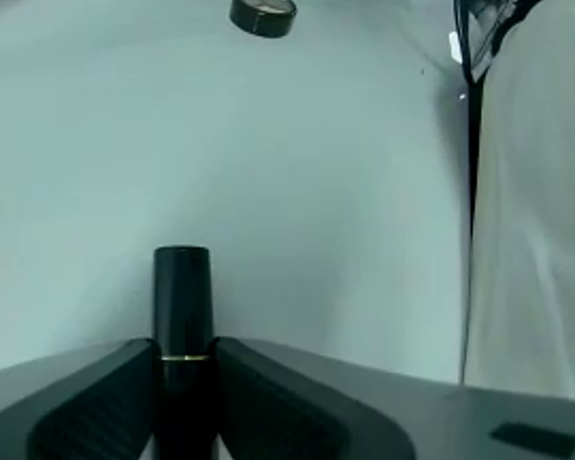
Euclidean pixel <326, 62>–the round white tabletop at <141, 128> - 5.9 inches.
depth to the round white tabletop at <141, 128> - 5.6 inches.
d_depth(pixel <99, 171>, the black lipstick tube at <182, 354>) - 0.9 inches.
pixel <326, 62> z distance from camera - 8.8 inches.
pixel <203, 169> camera depth - 5.7 inches.
estimated depth of pixel <77, 329> - 3.8 inches.
